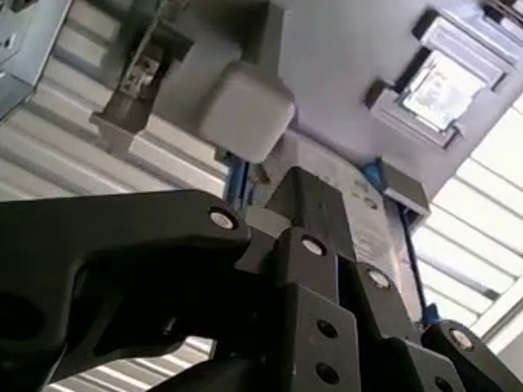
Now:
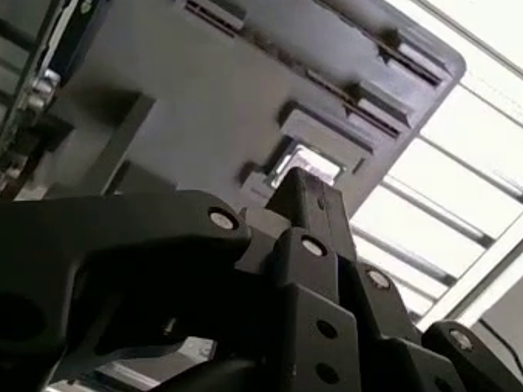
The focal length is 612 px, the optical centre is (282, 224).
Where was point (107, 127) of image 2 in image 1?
[230, 41]
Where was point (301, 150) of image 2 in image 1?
[440, 64]
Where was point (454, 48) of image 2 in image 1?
out of view
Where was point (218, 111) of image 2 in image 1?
[351, 23]
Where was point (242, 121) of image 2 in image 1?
[376, 33]
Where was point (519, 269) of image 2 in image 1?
out of view
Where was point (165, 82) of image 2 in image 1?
out of view
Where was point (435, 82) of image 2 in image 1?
out of view
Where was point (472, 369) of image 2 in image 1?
on the gripper
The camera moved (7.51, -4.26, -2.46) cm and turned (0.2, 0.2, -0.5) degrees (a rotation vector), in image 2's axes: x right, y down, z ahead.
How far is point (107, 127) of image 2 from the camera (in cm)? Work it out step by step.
Match in image 1: (230, 41)
Lens distortion: small
Without the rotation = (230, 41) rotated by (-0.2, -0.2, 0.5) degrees = (229, 43)
Shift in x = 229 - 107 = 122 px
Pixels from centre = 229 - 282 = -53 px
Depth = (focal length * move right - pixels from centre * move ahead) / shift = (612 * 7.51 - (-53) * (-2.46)) / 122 = (4596.12 - 130.38) / 122 = 4465.74 / 122 = 36.6 cm
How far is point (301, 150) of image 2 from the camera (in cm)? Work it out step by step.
Match in image 1: (440, 64)
Lens distortion: small
Without the rotation = (440, 64) rotated by (-0.2, -0.2, 0.5) degrees = (439, 68)
Shift in x = 439 - 301 = 138 px
Pixels from centre = 439 - 282 = 157 px
Depth = (focal length * move right - pixels from centre * move ahead) / shift = (612 * 7.51 - 157 * (-2.46)) / 138 = (4596.12 - (-386.22)) / 138 = 4982.34 / 138 = 36.1 cm
